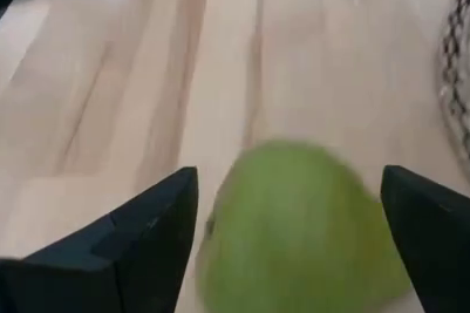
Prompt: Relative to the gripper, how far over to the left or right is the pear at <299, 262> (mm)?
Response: right by 6 mm

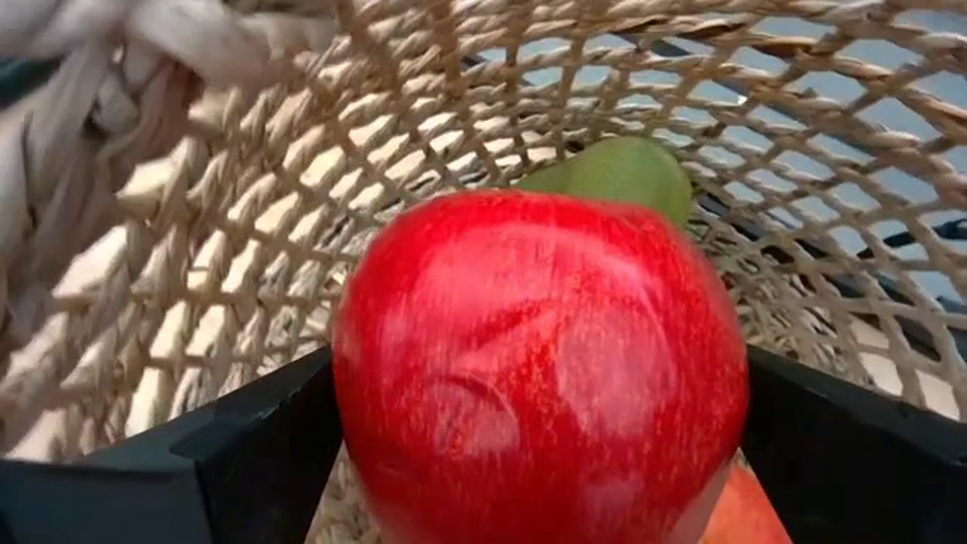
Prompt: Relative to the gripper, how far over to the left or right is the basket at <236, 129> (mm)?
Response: left by 75 mm

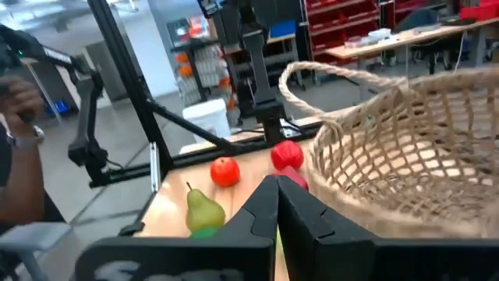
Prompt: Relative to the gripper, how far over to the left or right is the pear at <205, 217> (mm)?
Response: left by 94 mm

